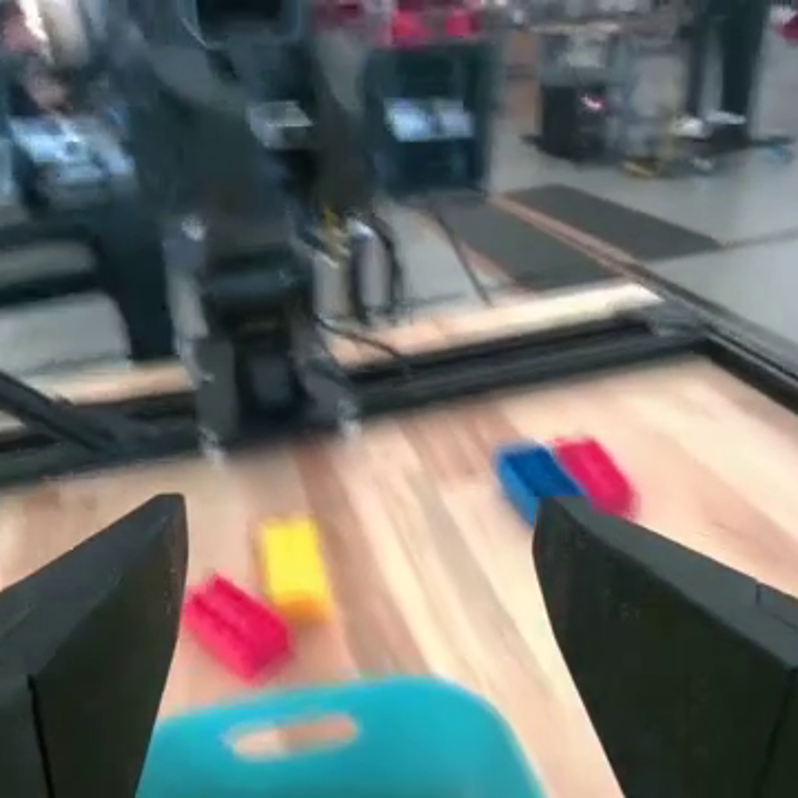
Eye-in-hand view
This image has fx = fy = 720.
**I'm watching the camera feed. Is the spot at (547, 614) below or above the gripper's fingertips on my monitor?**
below

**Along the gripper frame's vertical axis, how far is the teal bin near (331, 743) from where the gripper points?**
15.9 centimetres down

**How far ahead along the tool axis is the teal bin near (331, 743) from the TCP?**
10.9 centimetres

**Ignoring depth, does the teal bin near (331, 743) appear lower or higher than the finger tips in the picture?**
lower

